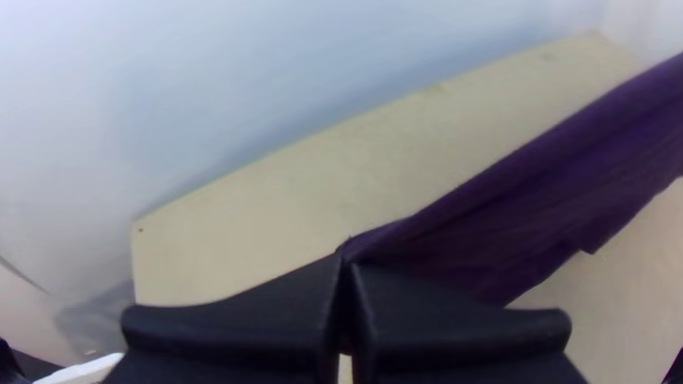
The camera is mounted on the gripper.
Taking depth into account, what's the distance between the spot at pixel 132,151 and the spot at pixel 295,219 in centimetres?
=> 28.0
How far does the camera sit from the spot at pixel 107,33 in centimetres?
=> 28.9
how far away is the spot at pixel 158,143 from the camera in this shot
[centimetres]
=> 44.1
Would you say the spot at pixel 132,151 sits under 20 cm away from the camera?
=> no
